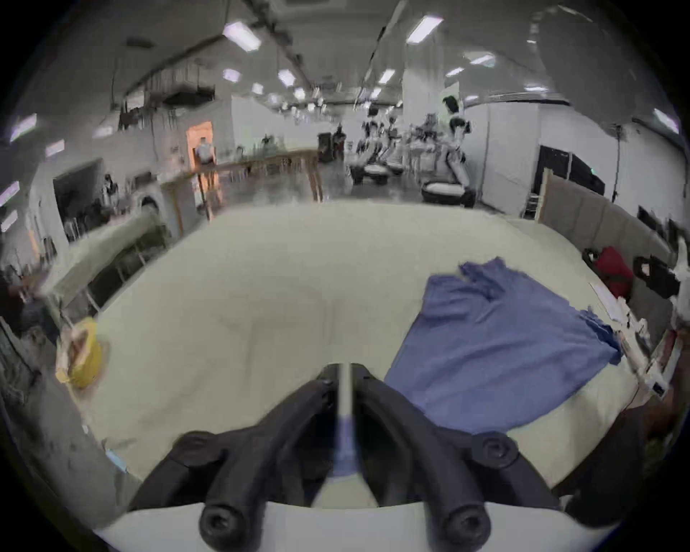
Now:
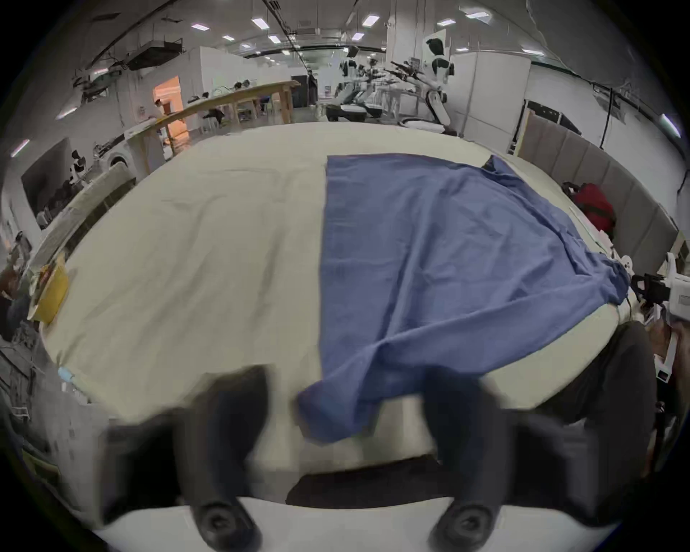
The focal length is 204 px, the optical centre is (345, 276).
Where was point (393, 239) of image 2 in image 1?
[441, 399]
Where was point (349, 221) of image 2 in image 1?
[405, 381]
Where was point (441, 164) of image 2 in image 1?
[479, 277]
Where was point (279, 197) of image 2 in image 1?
[335, 341]
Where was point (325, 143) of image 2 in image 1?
[364, 243]
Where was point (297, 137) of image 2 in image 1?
[334, 227]
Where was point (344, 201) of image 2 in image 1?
[398, 352]
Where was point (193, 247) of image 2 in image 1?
[257, 395]
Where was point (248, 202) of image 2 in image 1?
[304, 342]
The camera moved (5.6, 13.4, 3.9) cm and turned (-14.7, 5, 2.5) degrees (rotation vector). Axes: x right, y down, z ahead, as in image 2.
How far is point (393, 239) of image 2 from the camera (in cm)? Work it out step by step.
In image 1: (441, 399)
Lens distortion: too large to triangulate
Depth by eye ~ 21.6 cm
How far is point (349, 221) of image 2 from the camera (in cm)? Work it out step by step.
In image 1: (405, 381)
Lens distortion: too large to triangulate
Depth by eye ~ 23.4 cm
